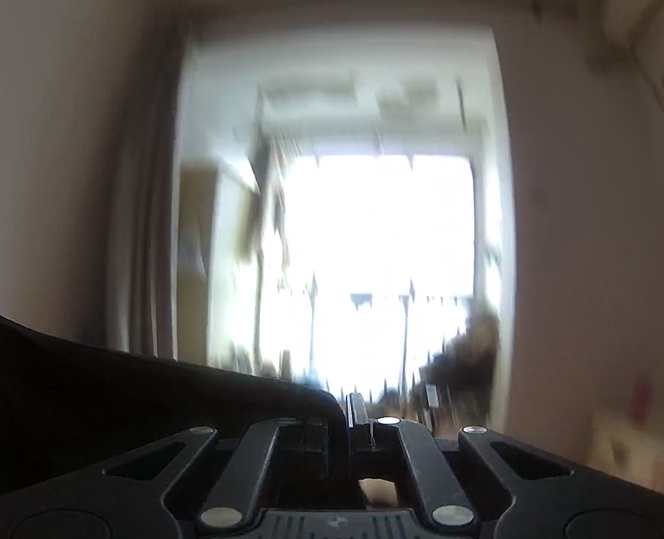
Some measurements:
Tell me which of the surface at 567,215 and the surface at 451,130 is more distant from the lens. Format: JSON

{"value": "surface at 451,130"}

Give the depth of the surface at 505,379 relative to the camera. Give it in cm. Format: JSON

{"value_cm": 154}

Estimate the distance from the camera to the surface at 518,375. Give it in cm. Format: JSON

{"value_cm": 148}

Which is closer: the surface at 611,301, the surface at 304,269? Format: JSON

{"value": "surface at 611,301"}

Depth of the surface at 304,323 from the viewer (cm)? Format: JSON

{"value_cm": 271}

